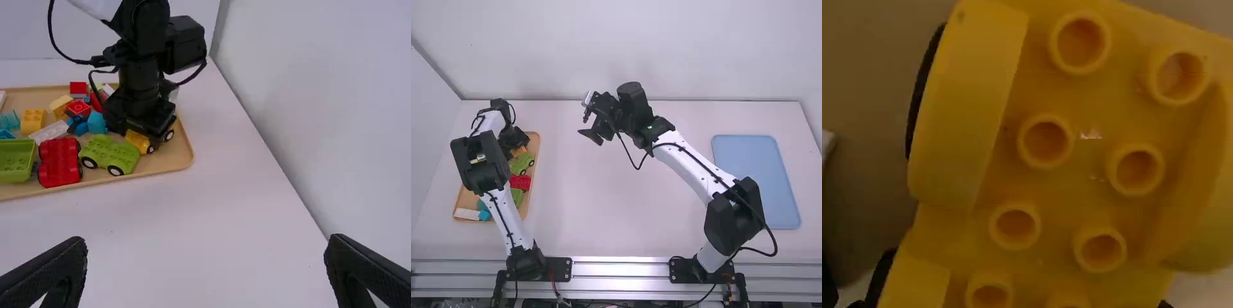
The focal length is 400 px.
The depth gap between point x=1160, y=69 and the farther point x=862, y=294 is 0.036 m.
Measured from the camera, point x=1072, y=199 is 0.069 m away.
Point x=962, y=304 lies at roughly 0.071 m from the camera.
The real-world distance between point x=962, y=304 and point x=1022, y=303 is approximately 0.011 m.
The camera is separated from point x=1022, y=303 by 0.073 m.
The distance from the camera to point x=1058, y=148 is 0.065 m.
